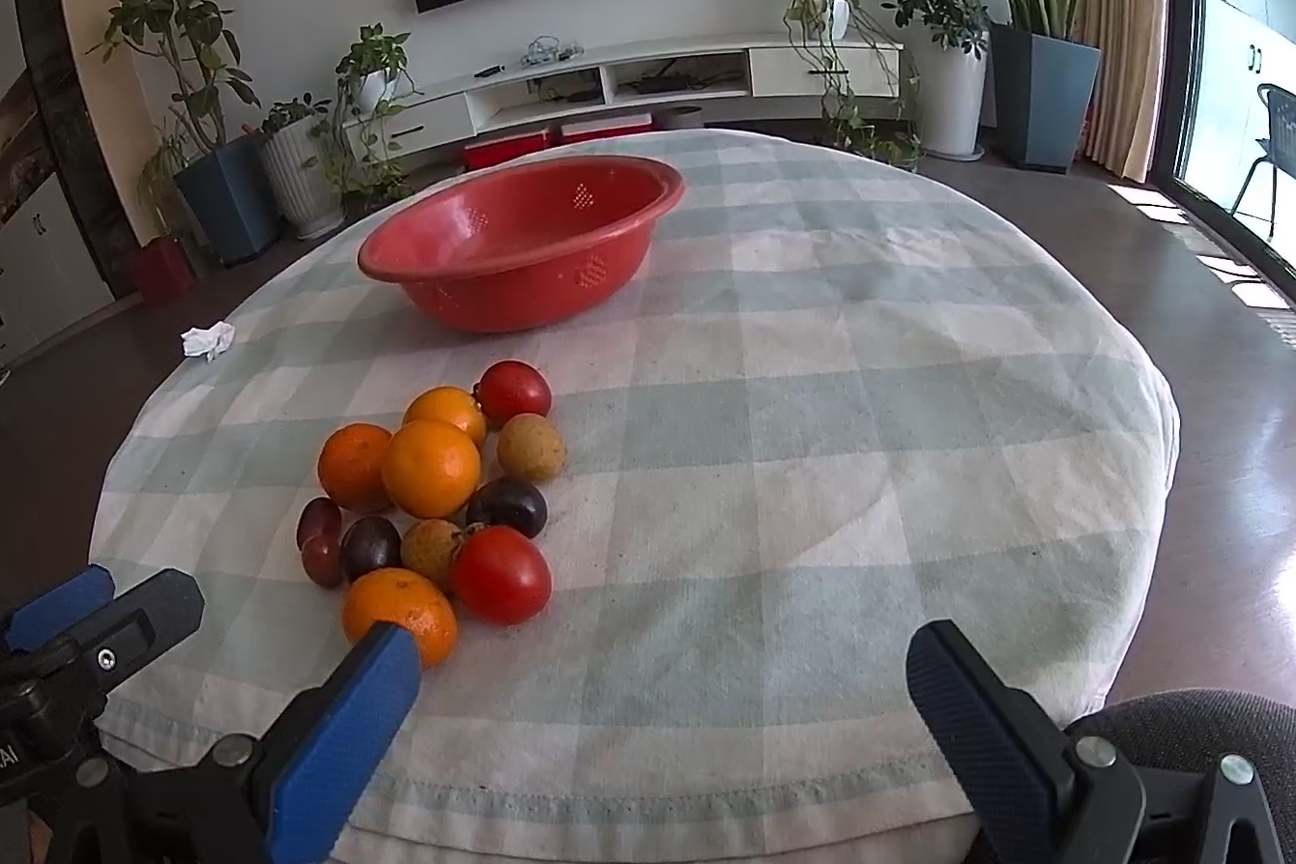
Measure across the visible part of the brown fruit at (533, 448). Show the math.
Real size ≈ 2.8 cm
Edge pixels: (498, 441), (566, 455)
Size in the image = sqrt((566 - 498)^2 + (455 - 441)^2) = 69 px
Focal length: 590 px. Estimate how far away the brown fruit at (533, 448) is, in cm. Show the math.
Depth = focal length * real size / size in the image = 590 * 2.8 / 69 = 23.9 cm
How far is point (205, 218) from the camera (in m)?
1.886
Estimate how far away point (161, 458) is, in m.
0.293
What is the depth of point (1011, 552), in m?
0.183
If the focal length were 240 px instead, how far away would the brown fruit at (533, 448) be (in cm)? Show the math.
Depth = focal length * real size / size in the image = 240 * 2.8 / 69 = 9.7 cm
